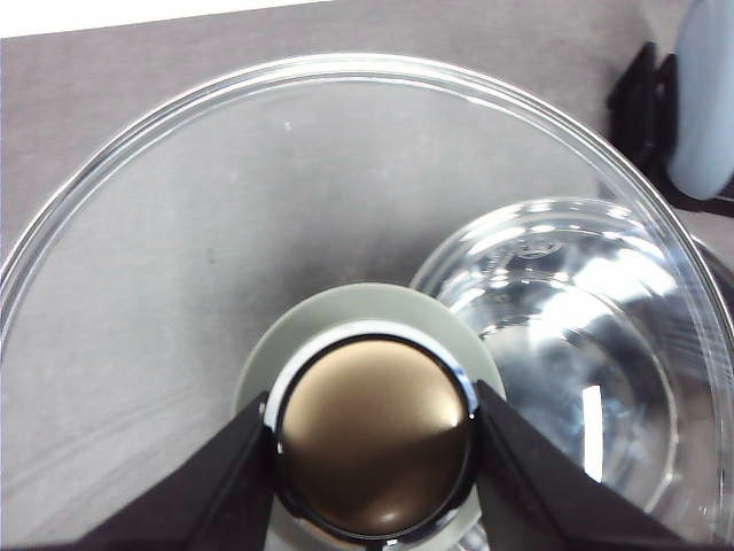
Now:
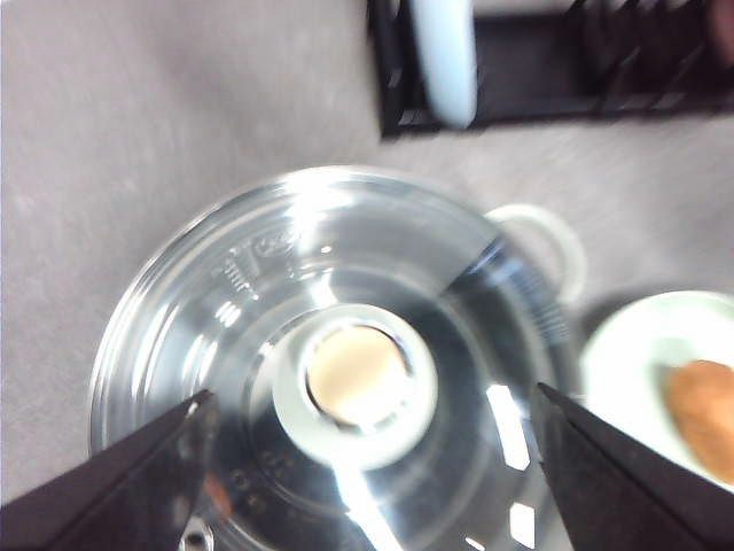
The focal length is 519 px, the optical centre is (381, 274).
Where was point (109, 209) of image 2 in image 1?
[368, 186]
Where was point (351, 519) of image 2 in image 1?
hidden
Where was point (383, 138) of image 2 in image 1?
hidden
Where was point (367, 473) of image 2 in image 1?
hidden
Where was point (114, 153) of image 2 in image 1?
[381, 143]
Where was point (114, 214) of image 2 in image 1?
[371, 190]
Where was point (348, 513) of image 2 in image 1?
hidden
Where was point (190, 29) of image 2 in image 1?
[462, 60]
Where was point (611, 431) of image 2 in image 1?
on the gripper
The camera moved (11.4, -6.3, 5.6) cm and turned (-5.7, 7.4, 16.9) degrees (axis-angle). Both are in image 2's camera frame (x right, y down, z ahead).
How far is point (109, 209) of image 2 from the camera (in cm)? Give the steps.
Match in image 1: (368, 186)
Lens distortion: small
Corrected for the turn = (368, 186) rotated by (5.7, -7.4, -16.9) degrees = (266, 149)
Parallax in x = 266 - 109 = 157 px
Pixels from centre = 266 - 381 = -115 px
Depth = (focal length × move right - pixels from centre × move ahead) / parallax = (519 × 11.4 - (-115) × 5.6) / 157 = (5916.6 - (-644)) / 157 = 6560.6 / 157 = 41.8 cm
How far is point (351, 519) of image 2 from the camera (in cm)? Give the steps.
Match in image 1: hidden, so can't triangulate
Estimated depth ≈ 33.0 cm
